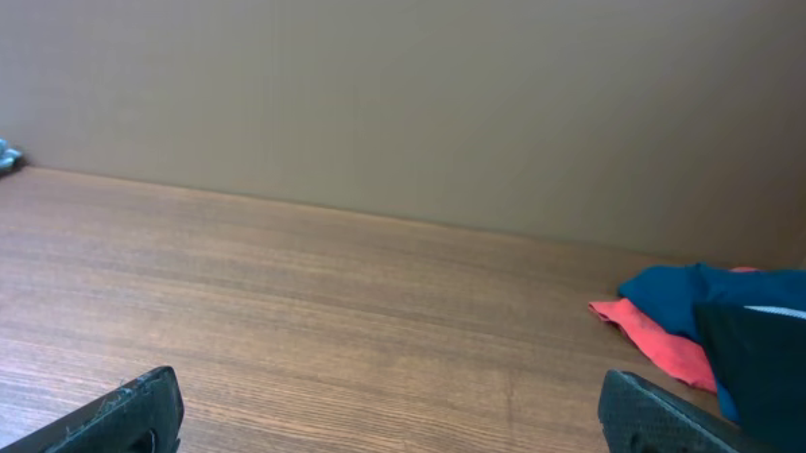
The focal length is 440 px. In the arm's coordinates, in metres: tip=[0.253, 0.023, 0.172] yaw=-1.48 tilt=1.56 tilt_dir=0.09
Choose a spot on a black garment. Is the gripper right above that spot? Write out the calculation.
Black garment: at (771, 351)
Going straight down, the gripper lands: below the image
Error right in the image ~ 0.311 m
Error up in the image ~ 0.205 m
Image right, in the arm's axes = (cos(yaw), sin(yaw)) = (cos(-1.48), sin(-1.48)) = (0.091, -0.996)
Image up, in the arm's axes = (-sin(yaw), cos(yaw)) = (0.996, 0.091)
Move = error right * image right + error up * image up = 0.311 * (0.091, -0.996) + 0.205 * (0.996, 0.091) = (0.232, -0.291) m
Goal = tip + move = (0.253, 0.023) + (0.232, -0.291) = (0.485, -0.268) m
Length of the move = sqrt(0.232**2 + (-0.291)**2) = 0.372 m
Lined up (within 0.02 m)? 0.372 >= 0.02, so no
